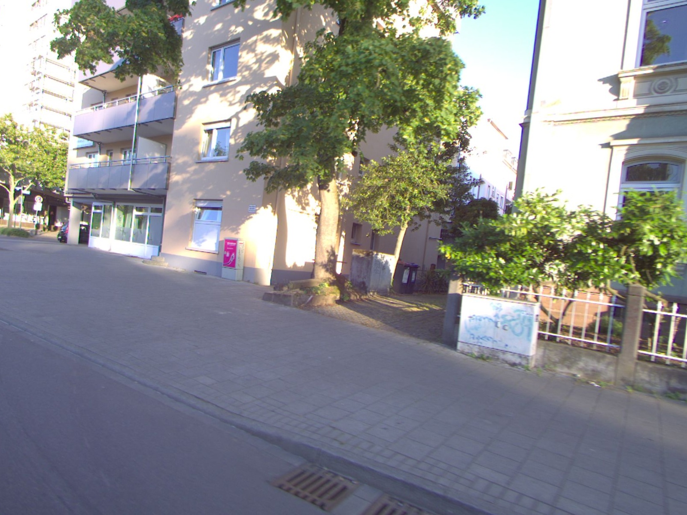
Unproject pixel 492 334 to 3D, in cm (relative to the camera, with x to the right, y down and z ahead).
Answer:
(236, 118, 683)

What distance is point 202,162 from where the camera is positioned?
15.6 meters

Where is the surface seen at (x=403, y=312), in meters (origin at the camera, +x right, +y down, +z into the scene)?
(1.45, 1.30, 10.33)

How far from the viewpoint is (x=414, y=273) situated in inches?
592

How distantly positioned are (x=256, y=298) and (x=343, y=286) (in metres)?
2.51

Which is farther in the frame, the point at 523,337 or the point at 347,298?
the point at 347,298

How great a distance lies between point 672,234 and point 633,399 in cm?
223

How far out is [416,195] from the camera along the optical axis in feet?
41.6

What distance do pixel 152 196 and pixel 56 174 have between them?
22.8 metres

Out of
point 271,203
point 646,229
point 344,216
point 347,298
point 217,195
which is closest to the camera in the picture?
point 646,229

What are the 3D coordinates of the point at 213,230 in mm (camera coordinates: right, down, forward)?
(-4760, -949, 15294)

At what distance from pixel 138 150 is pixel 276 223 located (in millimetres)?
8799

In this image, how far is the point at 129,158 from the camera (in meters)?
22.0

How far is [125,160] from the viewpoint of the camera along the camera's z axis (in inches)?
887

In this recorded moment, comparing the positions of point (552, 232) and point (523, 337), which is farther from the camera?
point (523, 337)

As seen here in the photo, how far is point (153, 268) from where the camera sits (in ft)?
49.6

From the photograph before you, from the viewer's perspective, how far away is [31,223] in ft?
162

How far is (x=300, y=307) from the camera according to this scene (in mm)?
9752

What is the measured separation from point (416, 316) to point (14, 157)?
37.8m

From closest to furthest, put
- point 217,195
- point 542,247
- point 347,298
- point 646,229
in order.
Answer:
point 646,229, point 542,247, point 347,298, point 217,195

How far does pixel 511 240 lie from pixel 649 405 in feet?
9.39

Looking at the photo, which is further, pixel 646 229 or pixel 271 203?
pixel 271 203

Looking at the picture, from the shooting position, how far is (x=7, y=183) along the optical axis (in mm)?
37895
